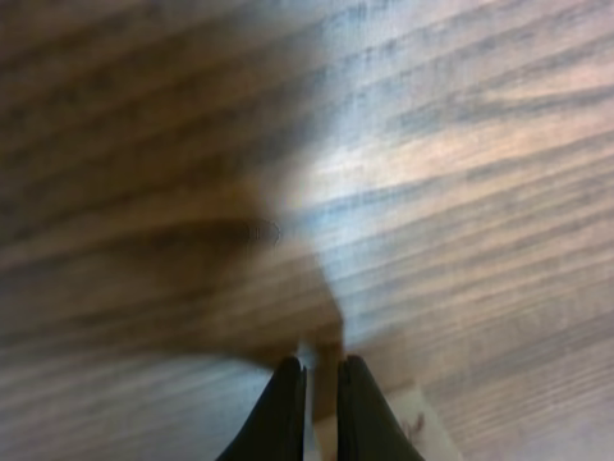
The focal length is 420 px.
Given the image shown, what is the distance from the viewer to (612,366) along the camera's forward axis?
12.9 cm

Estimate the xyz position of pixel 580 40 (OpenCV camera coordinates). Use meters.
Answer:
(0.055, -0.038, 0.082)

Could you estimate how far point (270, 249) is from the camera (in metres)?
0.087

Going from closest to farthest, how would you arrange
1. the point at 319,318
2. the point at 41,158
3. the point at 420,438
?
the point at 41,158
the point at 319,318
the point at 420,438

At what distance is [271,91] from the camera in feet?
0.243

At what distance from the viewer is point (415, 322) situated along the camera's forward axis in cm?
10.3

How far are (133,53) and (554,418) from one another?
0.156 metres

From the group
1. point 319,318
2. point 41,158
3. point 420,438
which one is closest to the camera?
point 41,158

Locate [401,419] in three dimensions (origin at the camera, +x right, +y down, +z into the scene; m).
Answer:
(0.027, 0.054, 0.117)

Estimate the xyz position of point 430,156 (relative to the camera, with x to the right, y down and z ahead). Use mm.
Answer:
(26, -15, 86)

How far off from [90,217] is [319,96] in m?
0.047

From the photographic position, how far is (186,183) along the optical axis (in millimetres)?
78

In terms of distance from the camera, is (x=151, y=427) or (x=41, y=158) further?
(x=151, y=427)

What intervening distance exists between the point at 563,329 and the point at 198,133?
112 mm

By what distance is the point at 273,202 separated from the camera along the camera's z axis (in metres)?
0.083

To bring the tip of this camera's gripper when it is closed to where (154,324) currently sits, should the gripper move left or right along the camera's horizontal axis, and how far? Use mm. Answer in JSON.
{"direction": "left", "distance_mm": 34}

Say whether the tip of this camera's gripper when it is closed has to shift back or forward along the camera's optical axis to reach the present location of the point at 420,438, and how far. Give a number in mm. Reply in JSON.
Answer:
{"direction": "forward", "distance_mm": 28}

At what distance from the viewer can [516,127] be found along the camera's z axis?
0.285 feet

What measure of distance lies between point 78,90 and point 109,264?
3.2cm

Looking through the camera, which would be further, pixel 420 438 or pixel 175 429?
pixel 420 438

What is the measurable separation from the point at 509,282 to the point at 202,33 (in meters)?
0.090

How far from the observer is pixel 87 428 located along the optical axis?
0.095 meters

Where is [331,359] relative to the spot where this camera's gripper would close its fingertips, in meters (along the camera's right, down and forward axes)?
(0.005, -0.002, 0.007)

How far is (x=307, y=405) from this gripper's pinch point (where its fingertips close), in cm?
1.7

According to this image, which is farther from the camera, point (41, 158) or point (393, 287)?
point (393, 287)

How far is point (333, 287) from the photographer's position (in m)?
0.094

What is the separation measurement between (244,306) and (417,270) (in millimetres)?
41
